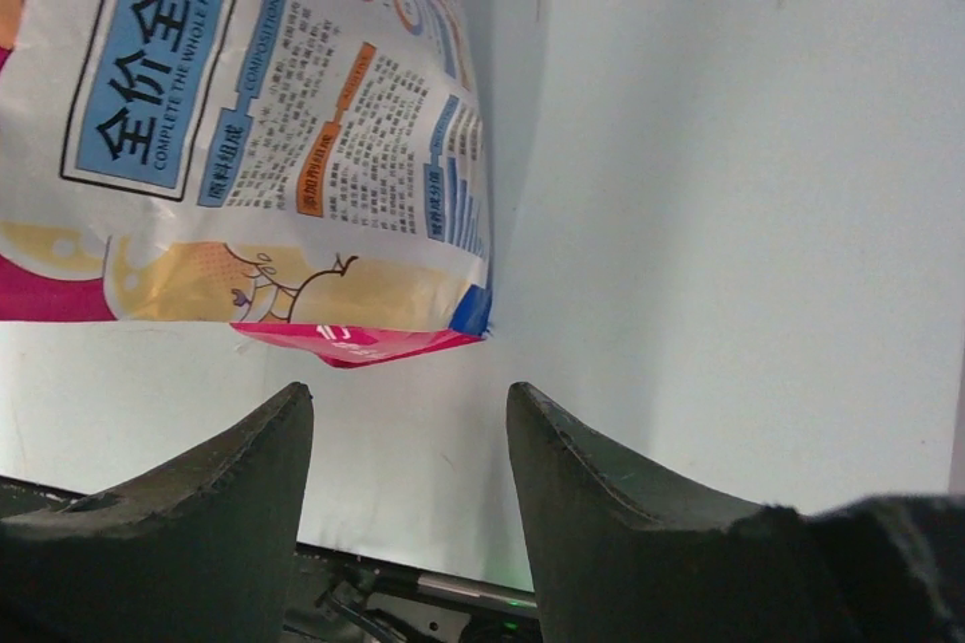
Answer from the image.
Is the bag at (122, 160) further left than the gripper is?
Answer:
yes
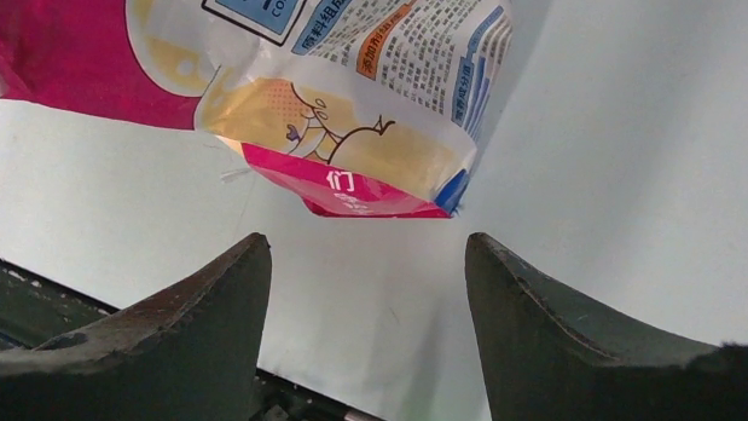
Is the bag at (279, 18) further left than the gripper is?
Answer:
yes
